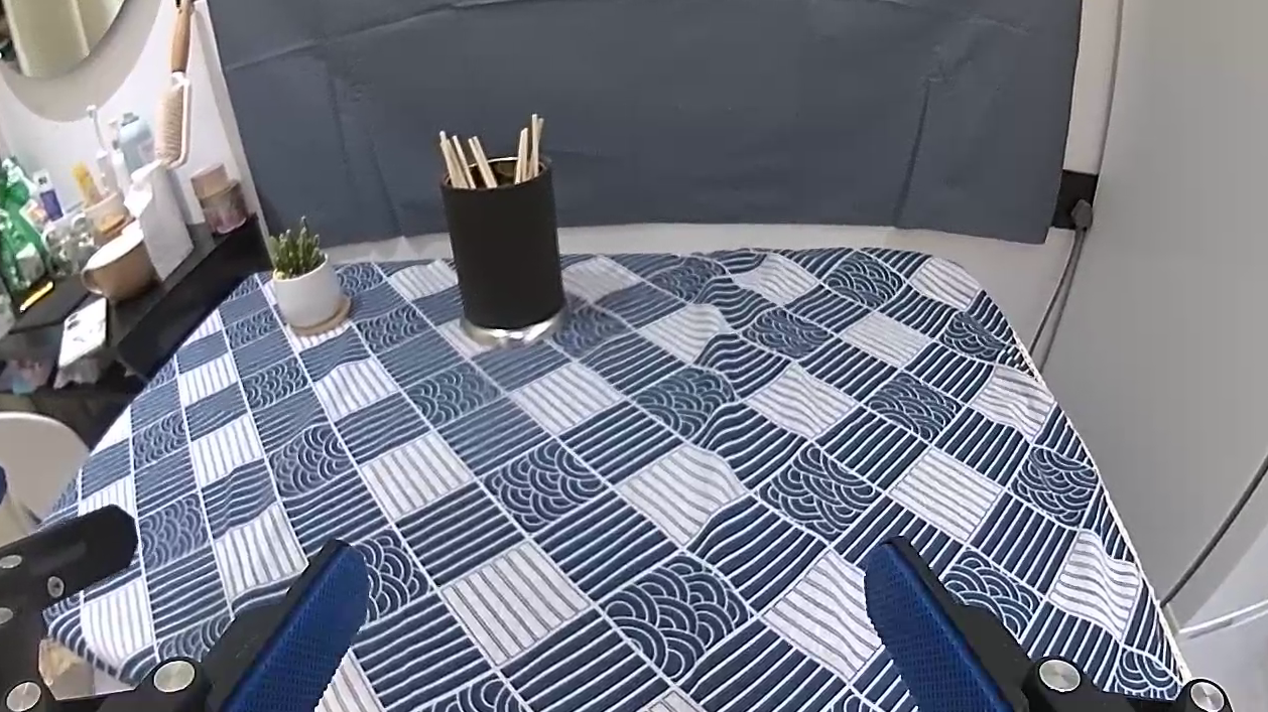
Of the two, the black cylindrical holder at (506, 231) and the small potted plant at (309, 299), the farther is the small potted plant.
A gripper closing on the black cylindrical holder at (506, 231) needs an opening of about 10.0 cm.
The estimated length of the black cylindrical holder at (506, 231) is 18.8 cm.
